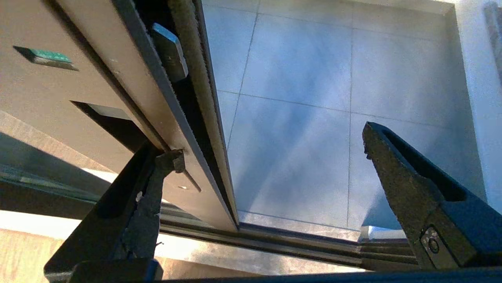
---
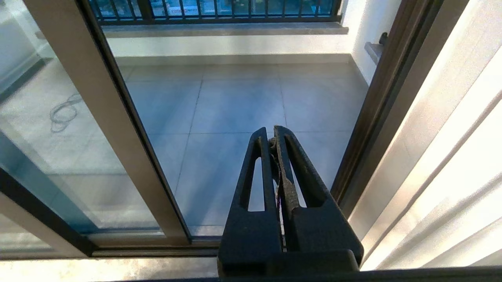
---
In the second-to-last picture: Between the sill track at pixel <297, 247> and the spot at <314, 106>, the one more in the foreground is the sill track at pixel <297, 247>.
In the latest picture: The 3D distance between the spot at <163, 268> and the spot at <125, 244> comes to 0.2 metres.
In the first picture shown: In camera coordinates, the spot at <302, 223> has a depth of 1.2 metres.
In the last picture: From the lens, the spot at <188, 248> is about 1.1 metres away.
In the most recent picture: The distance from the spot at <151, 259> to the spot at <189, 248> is 0.2 metres.
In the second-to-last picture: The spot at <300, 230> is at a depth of 1.2 metres.
